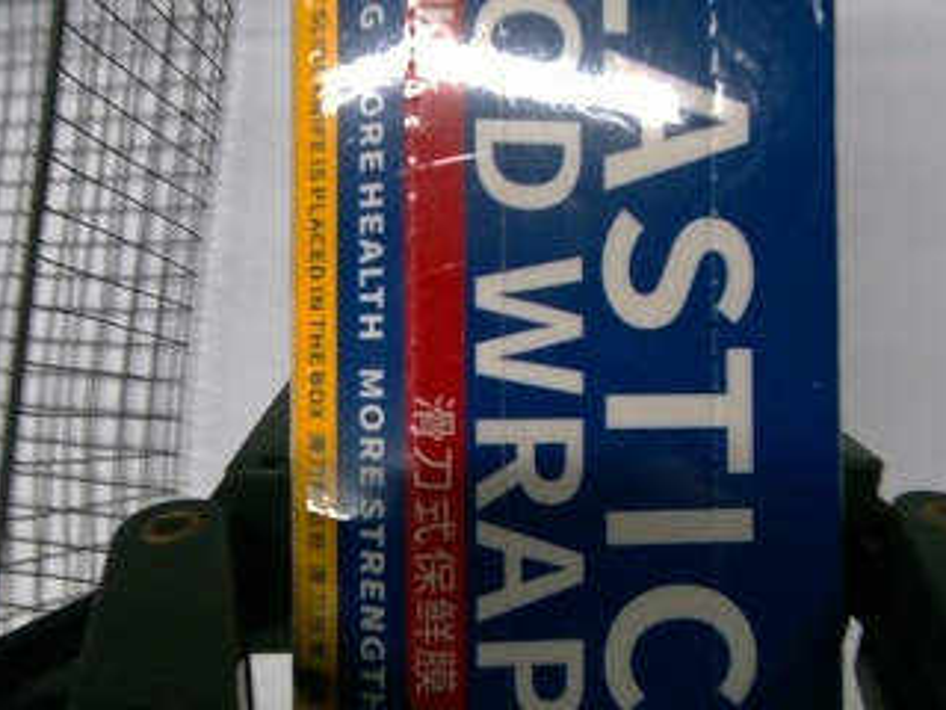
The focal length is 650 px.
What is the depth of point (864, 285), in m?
0.20
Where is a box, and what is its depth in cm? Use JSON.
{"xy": [569, 394], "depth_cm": 5.2}
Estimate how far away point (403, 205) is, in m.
0.05
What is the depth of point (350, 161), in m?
0.05
